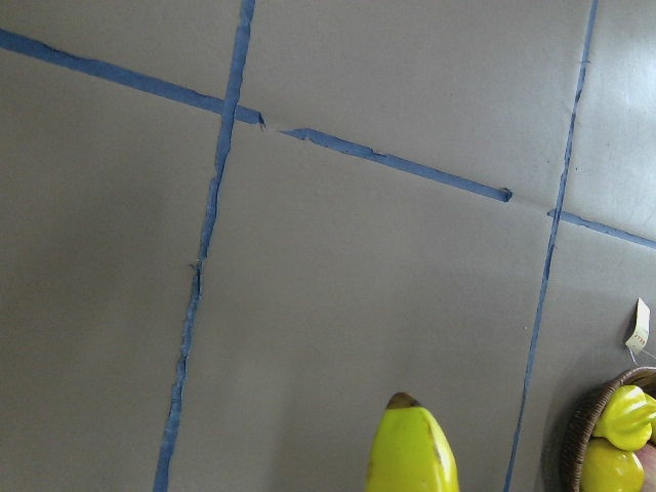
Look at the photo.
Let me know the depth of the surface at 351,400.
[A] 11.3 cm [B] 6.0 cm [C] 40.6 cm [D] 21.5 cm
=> C
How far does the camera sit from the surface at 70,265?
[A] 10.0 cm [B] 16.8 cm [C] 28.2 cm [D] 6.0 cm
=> C
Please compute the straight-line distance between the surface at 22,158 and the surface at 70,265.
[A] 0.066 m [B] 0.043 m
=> A
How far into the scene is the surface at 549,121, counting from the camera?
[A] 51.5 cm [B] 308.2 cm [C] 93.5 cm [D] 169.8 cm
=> A
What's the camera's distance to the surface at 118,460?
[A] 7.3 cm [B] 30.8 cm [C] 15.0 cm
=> B
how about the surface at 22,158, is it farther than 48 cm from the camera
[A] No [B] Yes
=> A
